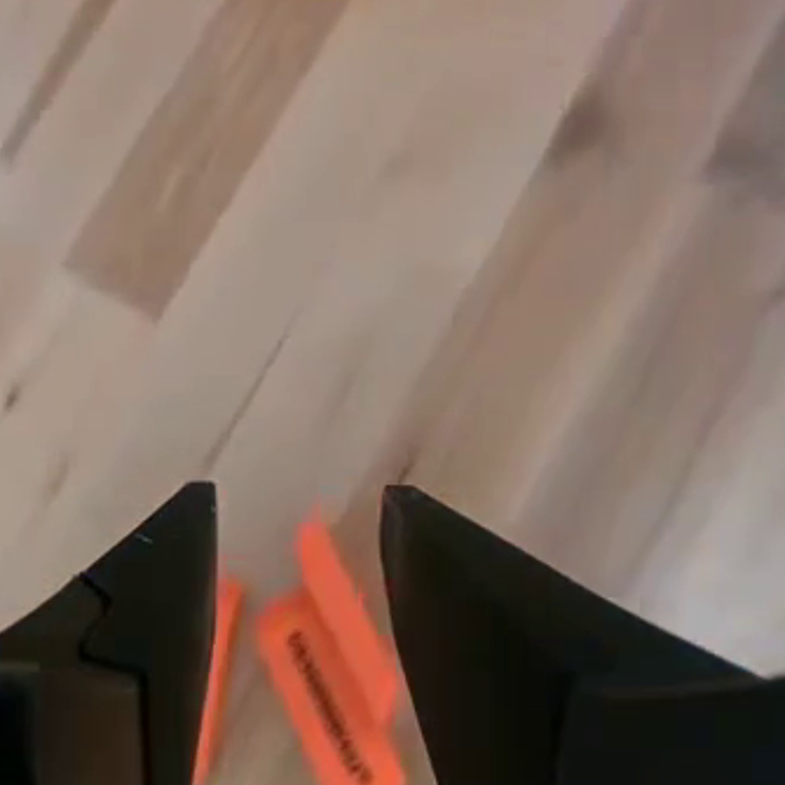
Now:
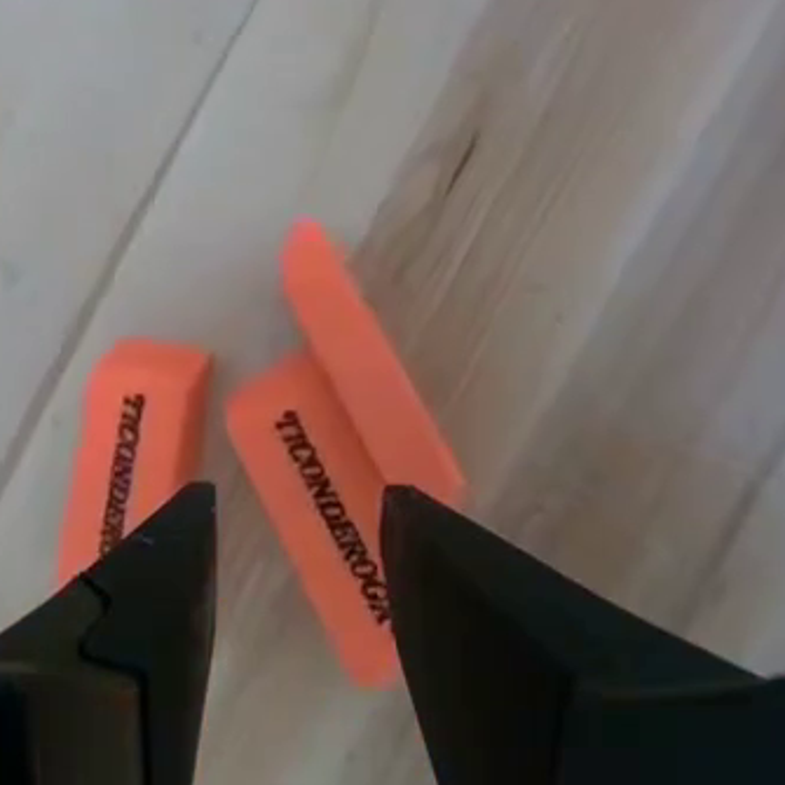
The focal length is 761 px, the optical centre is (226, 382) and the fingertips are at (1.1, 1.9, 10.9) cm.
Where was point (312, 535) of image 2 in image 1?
[309, 718]
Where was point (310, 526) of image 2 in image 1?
[308, 711]
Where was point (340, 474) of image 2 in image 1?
[327, 676]
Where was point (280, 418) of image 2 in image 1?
[288, 636]
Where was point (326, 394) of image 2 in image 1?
[318, 623]
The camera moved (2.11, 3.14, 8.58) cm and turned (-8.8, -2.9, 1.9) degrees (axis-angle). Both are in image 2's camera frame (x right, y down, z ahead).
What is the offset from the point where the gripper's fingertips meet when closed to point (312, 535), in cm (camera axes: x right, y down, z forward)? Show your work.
Match in image 1: (309, 718)
Lens distortion: small
With the camera's turn undone = (309, 718) rotated by (8.8, 2.9, -1.9) degrees = (352, 585)
Disparity in y = 585 − 535 = 50 px
Pixels from centre = 585 − 382 = 203 px
Depth = (focal length × move down − pixels from centre × move ahead) ÷ disparity = (761 × 3.14 − 203 × 8.58) ÷ 50 = (2389.54 − 1741.74) ÷ 50 = 647.8 ÷ 50 = 13.0 cm
Right of the camera = (x − centre x) × depth ÷ focal length = (312 − 226) × 13.0 ÷ 761 = 1.5 cm
Down from the camera = (y − centre y) × depth ÷ focal length = (535 − 382) × 13.0 ÷ 761 = 2.6 cm
Offset = (right, down, depth) − fingertips = (1.5, 2.6, 13.0) − (1.1, 1.9, 10.9) = (0.4, 0.7, 2.1) cm
Would the fingertips close on that exact spot? no
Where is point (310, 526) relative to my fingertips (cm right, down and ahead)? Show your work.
Match in image 1: (308, 711)
Lens distortion: small
With the camera's turn undone = (308, 711) rotated by (8.8, 2.9, -1.9) degrees = (351, 578)
Disparity in y = 578 − 526 = 52 px
Pixels from centre = 578 − 382 = 196 px
Depth = (focal length × move down − pixels from centre × move ahead) ÷ disparity = (761 × 3.14 − 196 × 8.58) ÷ 52 = (2389.54 − 1681.68) ÷ 52 = 707.86 ÷ 52 = 13.6 cm
Right of the camera = (x − centre x) × depth ÷ focal length = (310 − 226) × 13.6 ÷ 761 = 1.5 cm
Down from the camera = (y − centre y) × depth ÷ focal length = (526 − 382) × 13.6 ÷ 761 = 2.6 cm
Offset = (right, down, depth) − fingertips = (1.5, 2.6, 13.6) − (1.1, 1.9, 10.9) = (0.4, 0.7, 2.7) cm
Would the fingertips close on that exact spot? no
